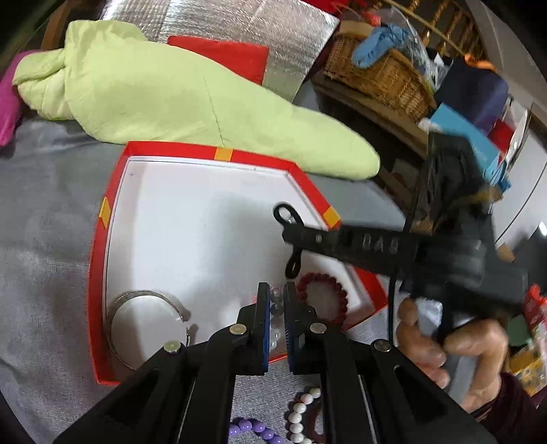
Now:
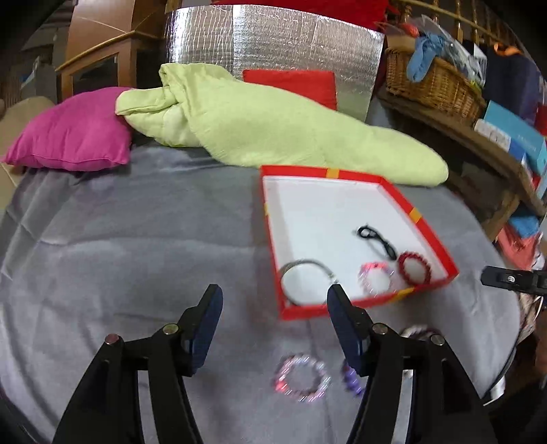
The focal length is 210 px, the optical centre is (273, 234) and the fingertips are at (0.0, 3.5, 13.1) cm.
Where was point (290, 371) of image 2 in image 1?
out of view
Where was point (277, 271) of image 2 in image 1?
[103, 306]
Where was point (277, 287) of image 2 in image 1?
[97, 334]
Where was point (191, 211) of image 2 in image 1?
[41, 205]
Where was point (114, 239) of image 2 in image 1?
out of view
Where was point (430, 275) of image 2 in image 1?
[346, 305]
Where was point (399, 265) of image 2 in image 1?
[299, 292]
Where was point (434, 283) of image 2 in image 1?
[352, 315]
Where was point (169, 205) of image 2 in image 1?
[25, 196]
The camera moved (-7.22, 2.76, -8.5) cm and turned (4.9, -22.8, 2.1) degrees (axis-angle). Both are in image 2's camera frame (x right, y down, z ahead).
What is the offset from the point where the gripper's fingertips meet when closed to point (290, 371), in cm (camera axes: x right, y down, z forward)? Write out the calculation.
Same point in image 1: out of view, so can't triangulate
Depth: about 15.7 cm
Right of the camera: about 1.5 cm
Down from the camera: about 12.2 cm
Offset = (right, down, depth) - fingertips = (1.5, 12.2, 15.7) - (0.0, 3.5, 13.1) = (1.5, 8.7, 2.6) cm
Between the fingers? no
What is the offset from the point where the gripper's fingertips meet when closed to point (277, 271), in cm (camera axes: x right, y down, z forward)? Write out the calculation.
Same point in image 1: (103, 306)
Lens distortion: too large to triangulate
Depth: about 20.7 cm
Right of the camera = (x - centre x) * depth / focal length = (277 - 273) * 20.7 / 210 = 0.4 cm
Down from the camera = (y - centre y) * depth / focal length = (271 - 234) * 20.7 / 210 = 3.6 cm
Offset = (right, down, depth) - fingertips = (0.4, 3.6, 20.7) - (0.0, 3.5, 13.1) = (0.4, 0.1, 7.6) cm
Between the fingers? no
